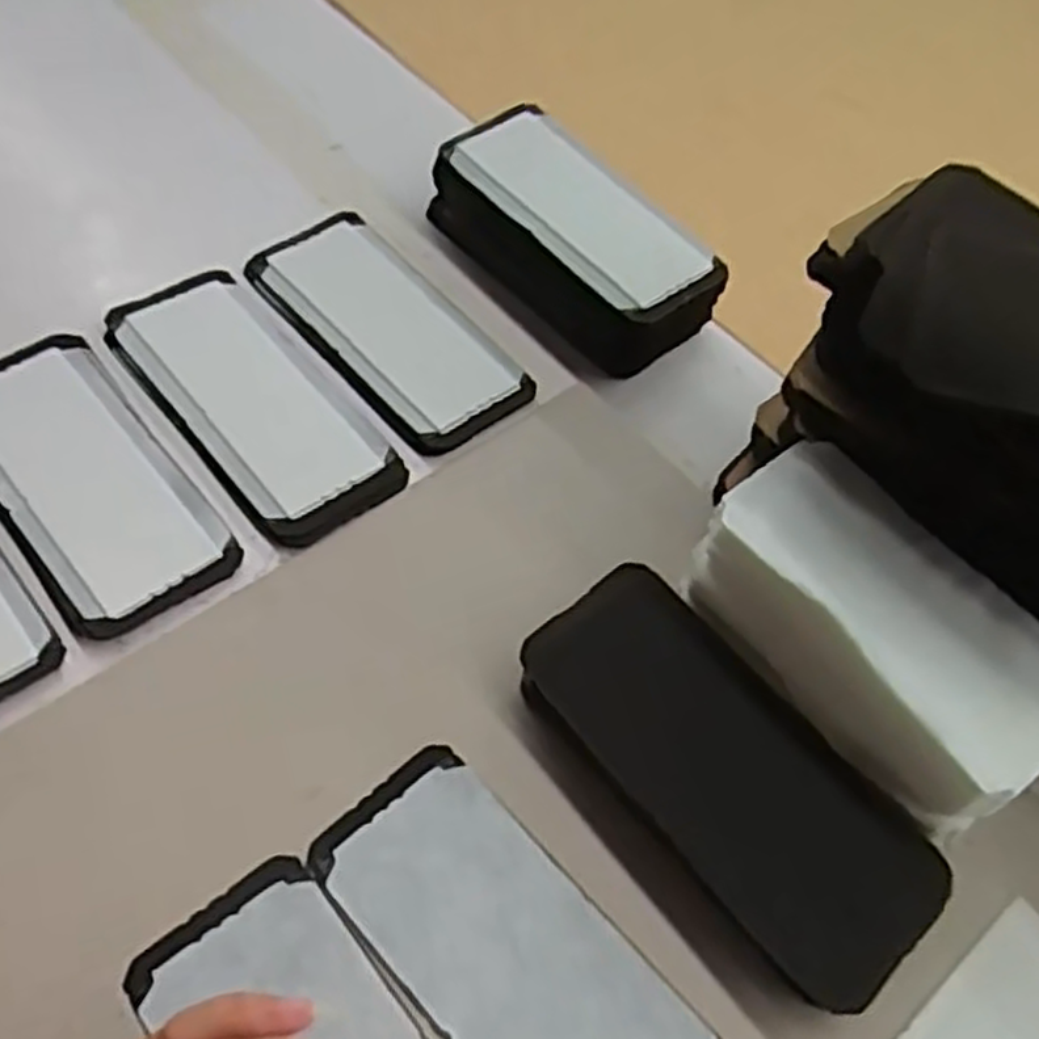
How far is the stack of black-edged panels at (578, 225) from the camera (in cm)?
53.6
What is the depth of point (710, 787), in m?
0.39
